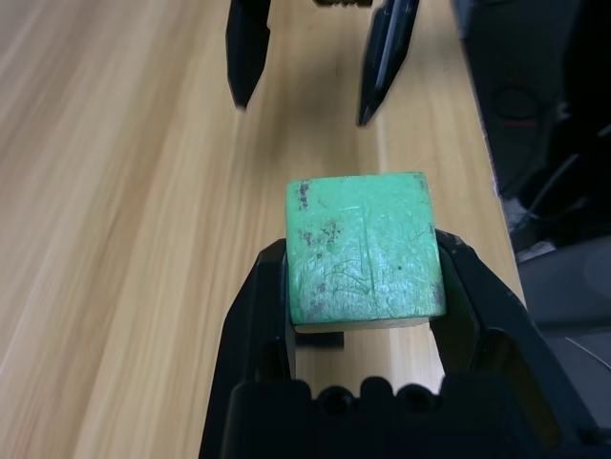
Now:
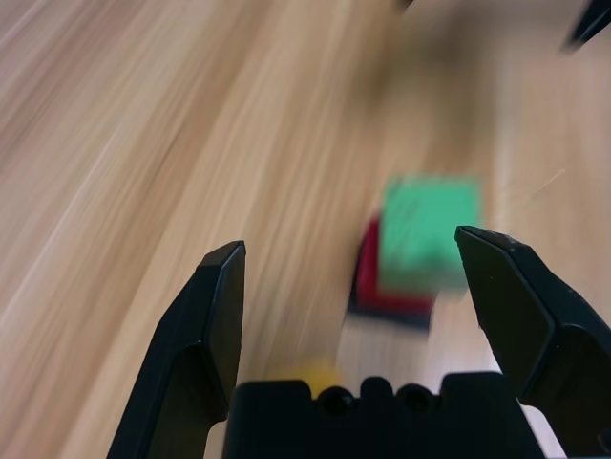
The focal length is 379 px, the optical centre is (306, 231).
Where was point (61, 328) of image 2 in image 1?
[36, 416]
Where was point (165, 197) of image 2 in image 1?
[112, 278]
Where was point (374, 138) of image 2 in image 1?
[280, 190]
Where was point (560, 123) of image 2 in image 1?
[426, 149]
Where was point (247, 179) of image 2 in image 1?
[180, 247]
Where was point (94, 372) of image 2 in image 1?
[72, 447]
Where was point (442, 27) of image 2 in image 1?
[324, 81]
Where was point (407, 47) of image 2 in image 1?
[297, 104]
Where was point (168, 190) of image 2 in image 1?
[113, 271]
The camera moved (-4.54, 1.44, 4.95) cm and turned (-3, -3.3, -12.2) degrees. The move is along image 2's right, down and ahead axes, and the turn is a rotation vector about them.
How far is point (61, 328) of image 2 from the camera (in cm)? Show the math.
Same point in image 1: (36, 416)
Lens distortion: small
Without the rotation = (36, 416) rotated by (3, 3.3, 12.2) degrees = (44, 331)
Disparity in x = 44 - 61 = -17 px
Pixels from centre = 44 - 306 = -262 px
Depth = (focal length × move right - pixels from centre × move ahead) / disparity = (379 × (-4.54) - (-262) × 4.95) / (-17) = (-1720.66 - (-1296.9)) / (-17) = -423.76 / (-17) = 24.9 cm
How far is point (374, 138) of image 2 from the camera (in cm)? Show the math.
Same point in image 1: (280, 190)
Lens distortion: small
Without the rotation = (280, 190) rotated by (3, 3.3, 12.2) degrees = (313, 168)
Disparity in x = 313 - 374 = -61 px
Pixels from centre = 313 - 306 = 7 px
Depth = (focal length × move right - pixels from centre × move ahead) / disparity = (379 × (-4.54) - 7 × 4.95) / (-61) = (-1720.66 - 34.65) / (-61) = -1755.31 / (-61) = 28.8 cm
